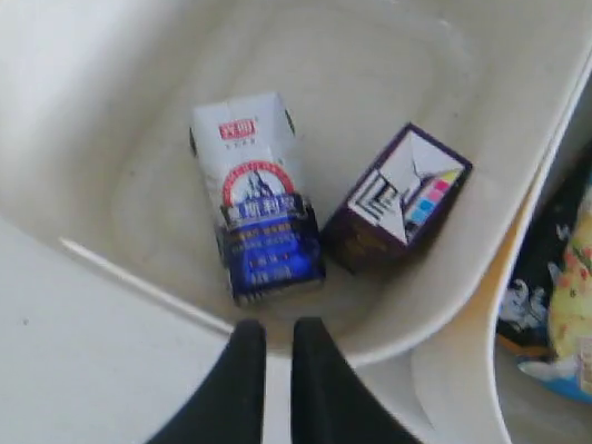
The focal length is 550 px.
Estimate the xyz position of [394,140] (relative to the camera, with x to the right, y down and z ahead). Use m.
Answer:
(0.041, -0.034, 0.227)

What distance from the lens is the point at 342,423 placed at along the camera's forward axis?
0.077 meters

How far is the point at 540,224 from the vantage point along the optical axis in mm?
273

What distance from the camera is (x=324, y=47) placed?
32.9 cm

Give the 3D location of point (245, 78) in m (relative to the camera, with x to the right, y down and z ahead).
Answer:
(-0.030, -0.085, 0.323)

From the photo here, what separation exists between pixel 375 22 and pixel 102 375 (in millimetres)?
255

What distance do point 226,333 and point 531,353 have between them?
15.1 cm

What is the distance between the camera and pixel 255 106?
10.51 inches

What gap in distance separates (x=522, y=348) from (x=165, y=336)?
0.177 meters

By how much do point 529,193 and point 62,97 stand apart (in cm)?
18.3

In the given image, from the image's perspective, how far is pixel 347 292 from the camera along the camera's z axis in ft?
0.953

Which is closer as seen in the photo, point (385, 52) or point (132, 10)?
point (132, 10)

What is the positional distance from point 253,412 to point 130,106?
0.235m

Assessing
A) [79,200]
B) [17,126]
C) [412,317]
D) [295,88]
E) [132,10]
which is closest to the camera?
[412,317]

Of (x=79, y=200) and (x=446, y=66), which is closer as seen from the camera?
(x=79, y=200)

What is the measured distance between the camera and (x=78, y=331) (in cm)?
29.2

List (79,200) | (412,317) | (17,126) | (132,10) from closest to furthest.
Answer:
(412,317) → (17,126) → (132,10) → (79,200)

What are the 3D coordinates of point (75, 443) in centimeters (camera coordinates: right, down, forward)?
(-11.1, 11.2, 27.9)

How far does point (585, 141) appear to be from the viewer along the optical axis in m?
0.283

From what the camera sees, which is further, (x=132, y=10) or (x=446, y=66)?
(x=446, y=66)

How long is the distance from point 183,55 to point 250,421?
267mm

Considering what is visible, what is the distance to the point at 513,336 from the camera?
262 millimetres

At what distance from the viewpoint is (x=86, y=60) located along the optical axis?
0.232 m
